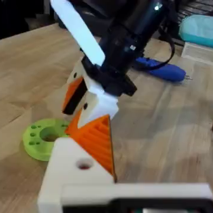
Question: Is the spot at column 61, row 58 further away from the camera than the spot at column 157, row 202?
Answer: yes

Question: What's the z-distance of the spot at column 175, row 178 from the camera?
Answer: ~34.9 cm

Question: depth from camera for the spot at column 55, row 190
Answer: ~11.2 cm

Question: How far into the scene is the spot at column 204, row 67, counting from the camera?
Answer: ~76.8 cm

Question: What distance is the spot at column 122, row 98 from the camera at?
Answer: ~52.9 cm

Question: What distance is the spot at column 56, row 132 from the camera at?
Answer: ~37.9 cm

